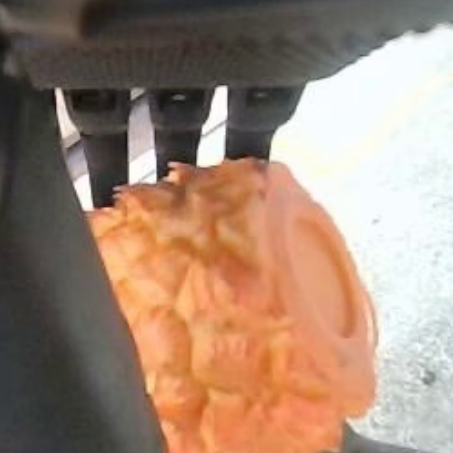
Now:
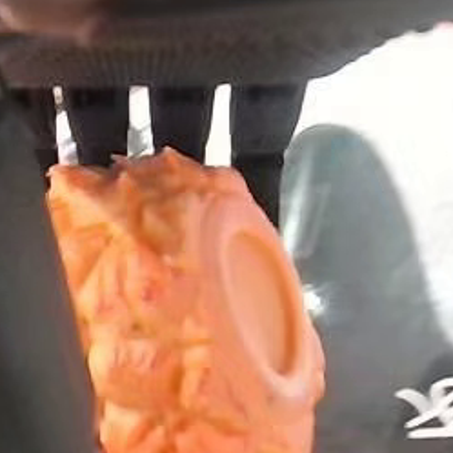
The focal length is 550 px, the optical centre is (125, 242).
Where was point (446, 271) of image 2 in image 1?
hidden
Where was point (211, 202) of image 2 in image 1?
moved
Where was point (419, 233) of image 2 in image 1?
hidden
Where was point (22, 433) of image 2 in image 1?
on the gripper
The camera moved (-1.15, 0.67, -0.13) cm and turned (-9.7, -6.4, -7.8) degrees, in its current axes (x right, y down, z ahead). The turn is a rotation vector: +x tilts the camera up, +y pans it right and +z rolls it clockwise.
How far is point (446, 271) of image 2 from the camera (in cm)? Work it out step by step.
In image 1: hidden, so can't triangulate
Depth by eye: about 18.0 cm
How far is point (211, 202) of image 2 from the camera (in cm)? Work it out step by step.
In image 1: it moved, so can't triangulate
Depth by eye: about 10.8 cm
